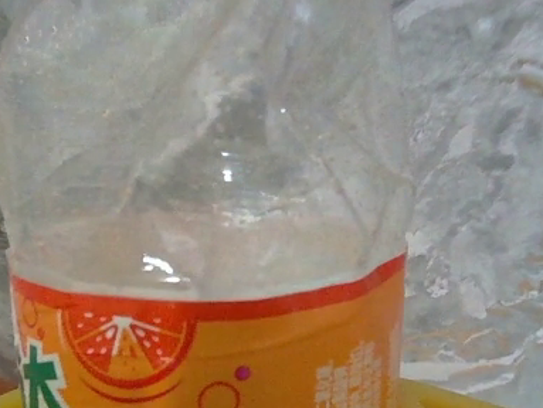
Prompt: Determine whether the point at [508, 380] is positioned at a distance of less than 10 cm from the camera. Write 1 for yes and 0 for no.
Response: 0

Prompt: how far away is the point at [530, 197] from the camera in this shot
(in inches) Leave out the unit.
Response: 9.7

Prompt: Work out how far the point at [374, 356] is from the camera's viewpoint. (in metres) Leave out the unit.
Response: 0.066

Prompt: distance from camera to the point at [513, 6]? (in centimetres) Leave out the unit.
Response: 25.5

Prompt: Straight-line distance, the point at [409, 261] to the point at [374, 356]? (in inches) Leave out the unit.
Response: 7.3

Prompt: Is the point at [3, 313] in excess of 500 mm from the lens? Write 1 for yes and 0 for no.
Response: 0

